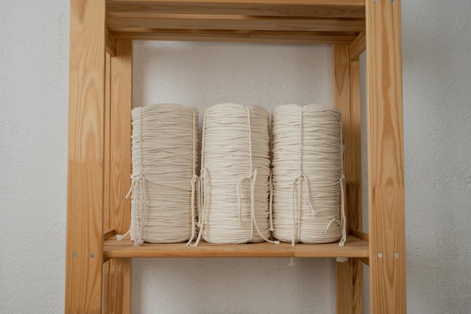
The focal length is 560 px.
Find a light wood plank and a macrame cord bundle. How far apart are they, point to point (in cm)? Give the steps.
Light wood plank: pixel (235, 249), depth ≈ 88.1 cm
Macrame cord bundle: pixel (234, 176), depth ≈ 94.0 cm
Offset in the image plane ≈ 11.4 cm
Depth offset = 94.0 − 88.1 = 5.9 cm
Total distance = √(offset in the image plane² + depth offset²) = √(11.4² + 5.9²) = 12.8 cm
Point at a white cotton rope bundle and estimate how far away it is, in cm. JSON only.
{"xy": [308, 174], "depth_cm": 94.0}
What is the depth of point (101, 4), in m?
0.85
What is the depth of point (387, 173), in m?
0.85
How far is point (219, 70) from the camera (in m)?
1.12
